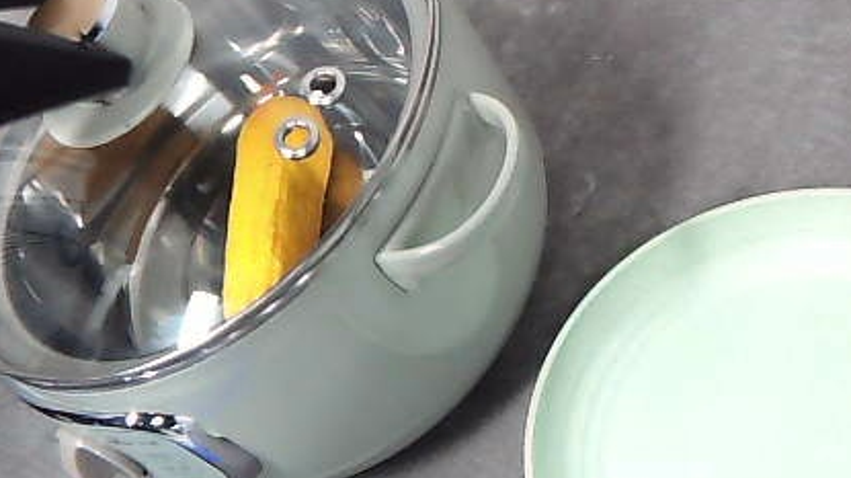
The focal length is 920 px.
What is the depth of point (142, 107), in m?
0.336
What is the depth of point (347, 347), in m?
0.336
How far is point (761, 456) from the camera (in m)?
0.350
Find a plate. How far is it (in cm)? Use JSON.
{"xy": [841, 357], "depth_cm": 35.2}
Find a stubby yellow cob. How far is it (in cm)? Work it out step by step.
Location: (277, 204)
Edges: (230, 203), (319, 213)
Apparent span = √((319 - 230)² + (213 - 203)²) = 90 px
Actual span ≈ 4.0 cm
Distance = focal length × actual span / apparent span = 920 × 4.0 / 90 = 40.9 cm
